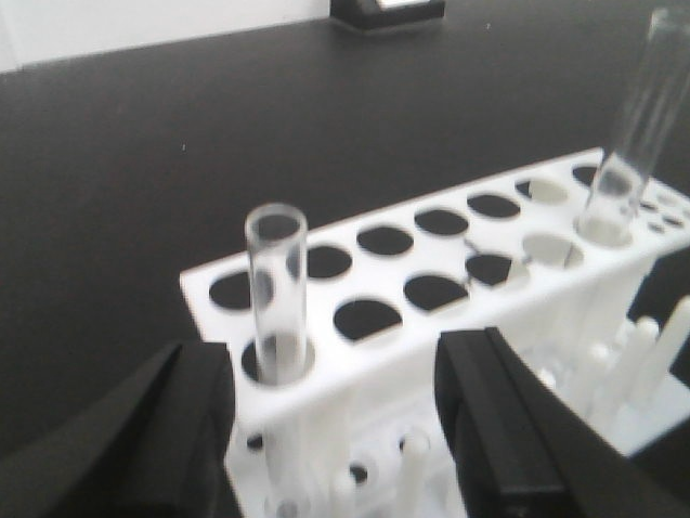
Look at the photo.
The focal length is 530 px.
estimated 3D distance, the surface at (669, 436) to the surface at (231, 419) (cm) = 23.4
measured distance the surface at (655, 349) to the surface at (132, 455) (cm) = 23.8
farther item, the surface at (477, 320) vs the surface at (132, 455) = surface at (477, 320)
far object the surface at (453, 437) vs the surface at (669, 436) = surface at (669, 436)
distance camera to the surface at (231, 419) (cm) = 11.3
